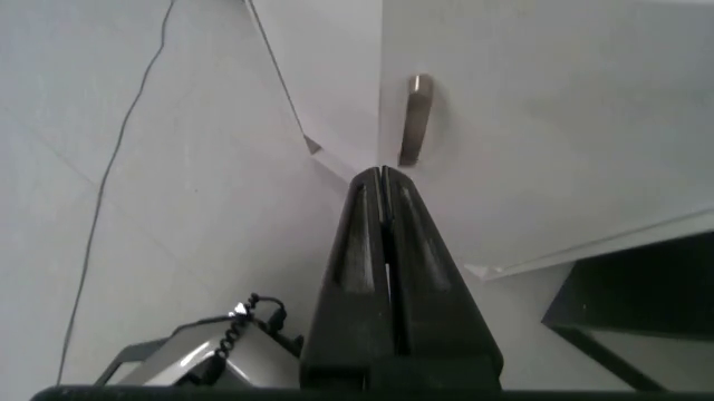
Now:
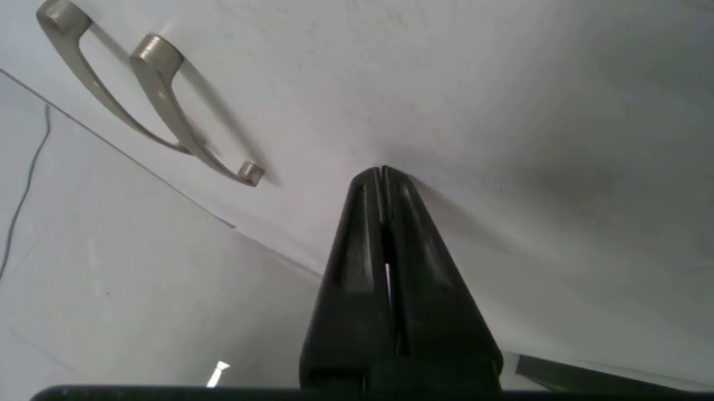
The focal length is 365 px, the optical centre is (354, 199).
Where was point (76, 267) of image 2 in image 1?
[171, 165]
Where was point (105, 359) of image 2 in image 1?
[187, 244]
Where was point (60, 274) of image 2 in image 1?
[158, 168]
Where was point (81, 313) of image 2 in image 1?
[172, 203]
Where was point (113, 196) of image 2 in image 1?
[208, 111]
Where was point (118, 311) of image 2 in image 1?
[203, 207]
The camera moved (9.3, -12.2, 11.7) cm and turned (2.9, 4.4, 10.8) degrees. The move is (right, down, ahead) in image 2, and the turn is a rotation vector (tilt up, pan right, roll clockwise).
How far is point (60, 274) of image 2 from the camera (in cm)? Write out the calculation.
Match in image 1: (158, 168)
Lens distortion: small
Without the rotation = (158, 168) rotated by (-2.9, -4.4, -10.8) degrees = (120, 227)
Shift in x = 120 − 60 = 60 px
Pixels from centre = 120 − 354 = -234 px
Depth = (focal length × move right − pixels from centre × move ahead) / shift = (365 × 9.3 − (-234) × 11.7) / 60 = (3394.5 − (-2737.8)) / 60 = 6132.3 / 60 = 102.2 cm
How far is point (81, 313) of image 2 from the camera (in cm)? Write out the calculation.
Match in image 1: (172, 203)
Lens distortion: small
Without the rotation = (172, 203) rotated by (-2.9, -4.4, -10.8) degrees = (141, 260)
Shift in x = 141 − 81 = 60 px
Pixels from centre = 141 − 354 = -213 px
Depth = (focal length × move right − pixels from centre × move ahead) / shift = (365 × 9.3 − (-213) × 11.7) / 60 = (3394.5 − (-2492.1)) / 60 = 5886.6 / 60 = 98.1 cm
